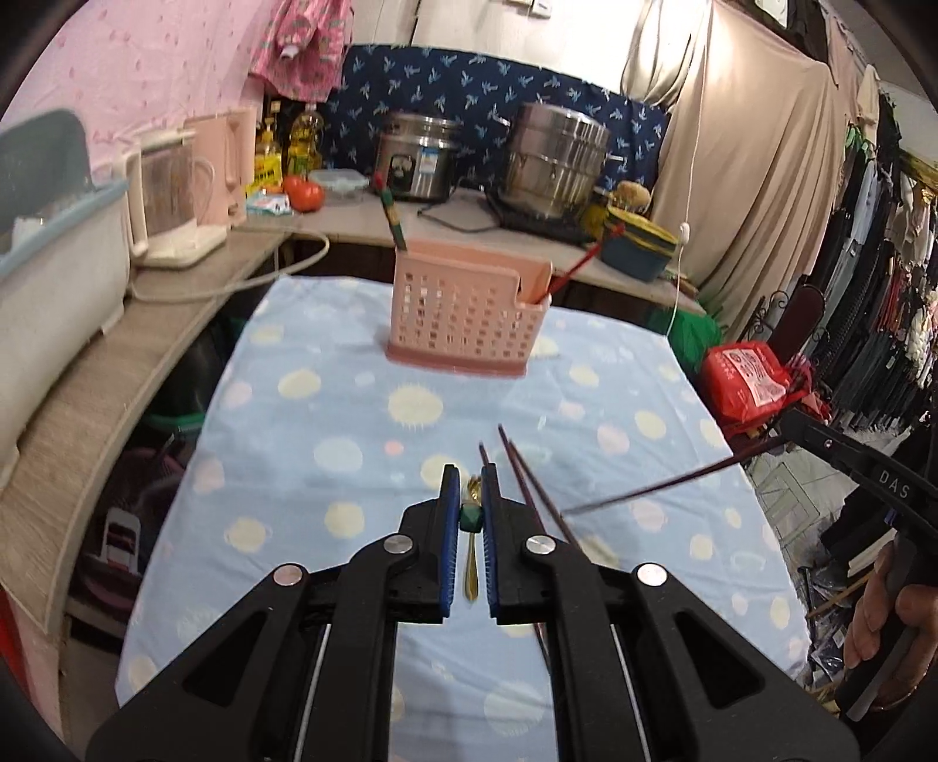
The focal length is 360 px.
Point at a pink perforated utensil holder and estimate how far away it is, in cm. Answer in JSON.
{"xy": [464, 313], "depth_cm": 40.9}
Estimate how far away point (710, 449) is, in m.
0.441
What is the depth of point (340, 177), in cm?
81.5
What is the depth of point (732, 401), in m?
0.907
